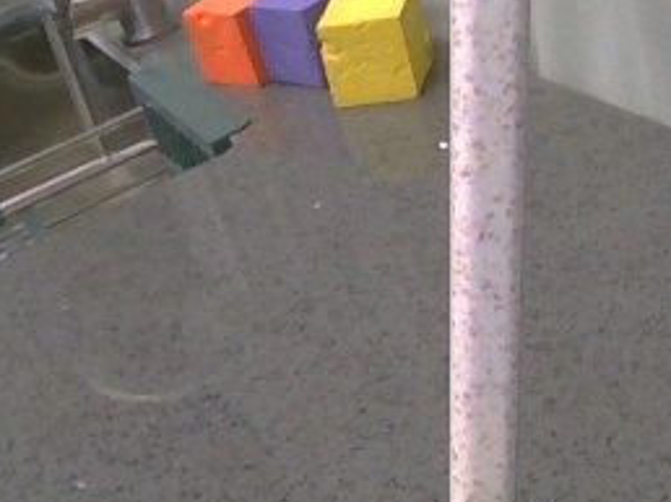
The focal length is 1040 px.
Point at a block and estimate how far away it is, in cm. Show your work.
Pixel: (373, 29)
Endpoints: (321, 53), (431, 35)
Apparent span = sqrt((431 - 321)**2 + (53 - 35)**2) = 111 px
True span ~ 7.7 cm
Depth = focal length * true span / apparent span = 1040 * 7.7 / 111 = 72.1 cm
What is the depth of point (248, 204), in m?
0.644
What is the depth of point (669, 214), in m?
0.519
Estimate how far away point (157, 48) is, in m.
0.899
